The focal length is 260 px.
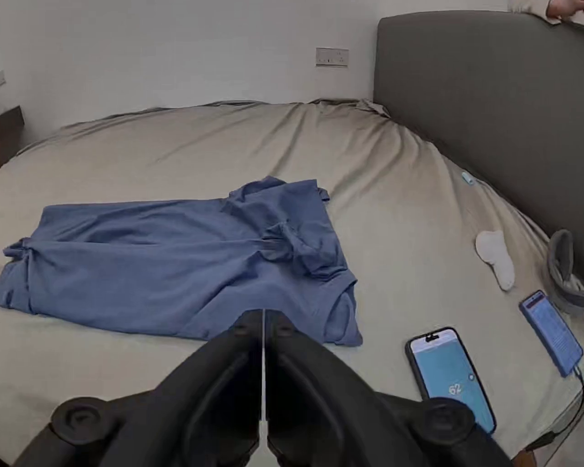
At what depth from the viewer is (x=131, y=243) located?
0.401m

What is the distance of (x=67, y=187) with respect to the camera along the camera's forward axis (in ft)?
1.767

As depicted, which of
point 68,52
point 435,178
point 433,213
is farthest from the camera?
point 68,52

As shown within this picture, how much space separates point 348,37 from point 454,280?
129.8 centimetres

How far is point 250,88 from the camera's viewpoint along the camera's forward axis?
120.2cm

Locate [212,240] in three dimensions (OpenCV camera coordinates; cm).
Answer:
(-13.0, 1.3, 41.1)

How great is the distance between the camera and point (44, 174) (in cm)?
60.1

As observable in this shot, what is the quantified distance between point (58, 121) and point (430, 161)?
1.966m

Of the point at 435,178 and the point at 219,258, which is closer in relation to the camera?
the point at 219,258

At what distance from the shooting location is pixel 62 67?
0.853m

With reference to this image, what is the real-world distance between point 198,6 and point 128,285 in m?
1.313

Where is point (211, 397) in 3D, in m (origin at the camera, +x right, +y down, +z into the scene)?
(-0.021, 0.047, 0.062)

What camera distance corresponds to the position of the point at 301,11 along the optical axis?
0.964 meters

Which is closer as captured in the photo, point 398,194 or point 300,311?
point 300,311

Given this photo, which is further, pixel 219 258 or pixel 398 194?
pixel 398 194

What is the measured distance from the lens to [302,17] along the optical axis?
3.238 feet

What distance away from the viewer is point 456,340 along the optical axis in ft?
0.937

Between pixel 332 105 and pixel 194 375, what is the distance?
136.1 centimetres

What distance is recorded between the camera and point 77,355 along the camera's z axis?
0.751 feet

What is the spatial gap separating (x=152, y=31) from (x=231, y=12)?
42.1 centimetres

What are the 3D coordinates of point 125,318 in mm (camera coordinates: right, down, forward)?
(-211, 117, 279)

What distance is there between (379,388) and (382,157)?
62.9 centimetres

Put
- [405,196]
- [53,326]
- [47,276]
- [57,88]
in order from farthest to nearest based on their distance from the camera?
[57,88], [405,196], [47,276], [53,326]
